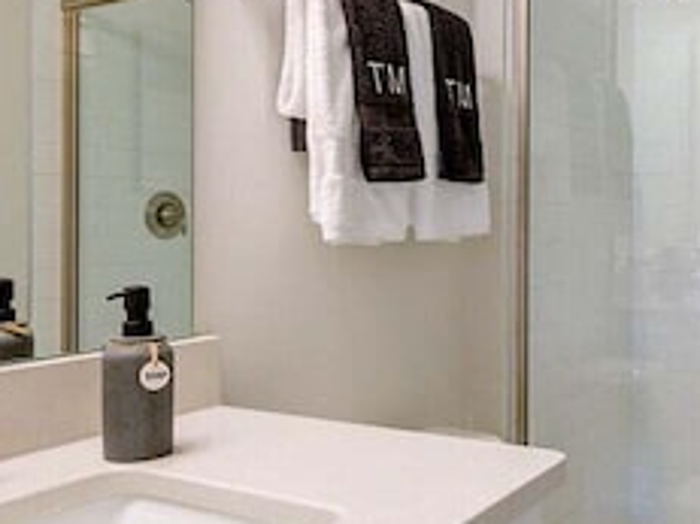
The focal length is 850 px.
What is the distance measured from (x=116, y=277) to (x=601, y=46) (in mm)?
1473

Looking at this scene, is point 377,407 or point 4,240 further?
point 377,407

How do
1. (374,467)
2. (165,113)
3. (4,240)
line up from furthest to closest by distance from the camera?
(165,113) → (4,240) → (374,467)

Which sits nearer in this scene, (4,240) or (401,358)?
(4,240)

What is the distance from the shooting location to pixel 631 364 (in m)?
2.25

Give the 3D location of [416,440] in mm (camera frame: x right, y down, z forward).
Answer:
(79, 195, 937)

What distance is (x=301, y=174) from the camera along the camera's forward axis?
136 cm

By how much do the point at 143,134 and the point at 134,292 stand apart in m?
0.27

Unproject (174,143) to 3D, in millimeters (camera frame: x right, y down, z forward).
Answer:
(-231, -163, 1211)

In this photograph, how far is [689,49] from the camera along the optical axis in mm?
2183

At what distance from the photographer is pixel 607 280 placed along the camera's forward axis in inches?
84.5

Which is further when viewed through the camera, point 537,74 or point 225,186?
point 537,74

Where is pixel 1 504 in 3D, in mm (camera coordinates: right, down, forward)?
(-295, 210, 801)

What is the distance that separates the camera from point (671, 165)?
2167 mm

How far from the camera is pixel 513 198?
74.0 inches

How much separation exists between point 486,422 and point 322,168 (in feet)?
2.87

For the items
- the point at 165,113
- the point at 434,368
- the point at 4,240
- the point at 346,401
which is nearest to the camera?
the point at 4,240

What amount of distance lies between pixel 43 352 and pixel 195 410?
21 centimetres

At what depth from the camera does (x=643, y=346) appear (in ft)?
7.36

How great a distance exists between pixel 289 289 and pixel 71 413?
0.42 m

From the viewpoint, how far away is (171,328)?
1.19 m

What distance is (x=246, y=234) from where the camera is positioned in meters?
1.28

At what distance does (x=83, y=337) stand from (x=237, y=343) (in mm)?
248
